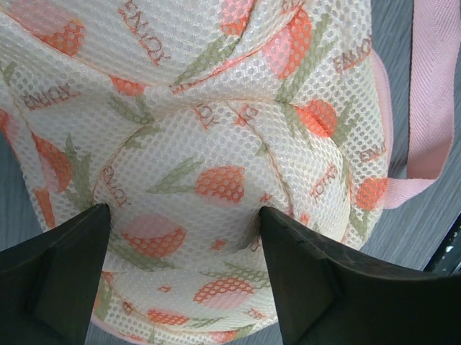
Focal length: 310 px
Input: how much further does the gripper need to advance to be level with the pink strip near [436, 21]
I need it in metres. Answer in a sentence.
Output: Projected onto the approach axis, the distance from the fingertips to the pink strip near [436, 21] comes to 0.069 metres.
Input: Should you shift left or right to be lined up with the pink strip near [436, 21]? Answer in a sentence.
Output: The pink strip near [436, 21] is positioned to the gripper's right.
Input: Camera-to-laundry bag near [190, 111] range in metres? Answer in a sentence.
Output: In camera coordinates, the laundry bag has a depth of 0.128 metres.
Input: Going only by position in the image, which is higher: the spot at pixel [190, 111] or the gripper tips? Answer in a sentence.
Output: The spot at pixel [190, 111] is higher in the image.
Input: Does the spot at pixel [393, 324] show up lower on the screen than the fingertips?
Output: Yes.
